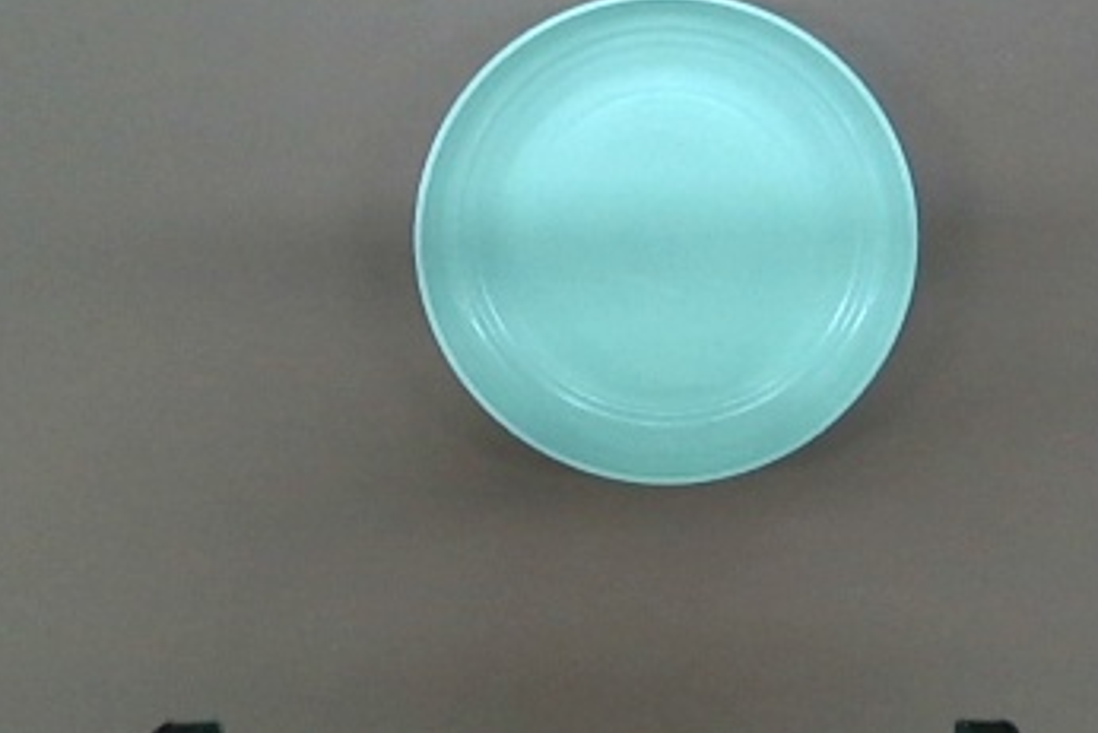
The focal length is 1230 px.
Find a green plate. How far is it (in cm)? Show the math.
Position in the image: (664, 223)
Edges: (417, 236), (915, 236)
Apparent size = 915 - 417 = 498 px
Actual size ≈ 19.5 cm
Distance = focal length × actual size / apparent size = 1230 × 19.5 / 498 = 48.2 cm
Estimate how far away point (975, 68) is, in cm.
49.3
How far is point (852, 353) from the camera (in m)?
0.498
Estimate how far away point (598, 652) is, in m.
0.550
